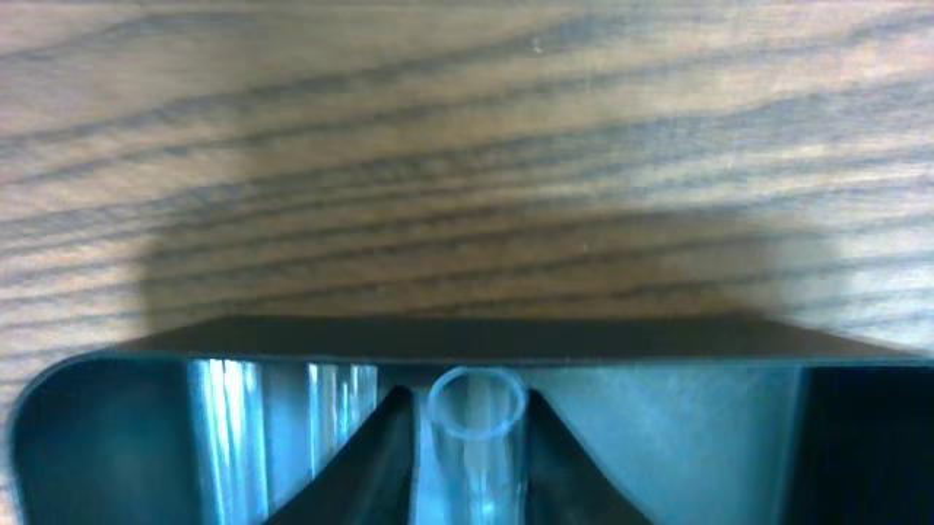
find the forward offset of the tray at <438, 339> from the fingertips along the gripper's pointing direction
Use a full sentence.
To be level with the tray at <438, 339>, the gripper must still advance 0.011m.
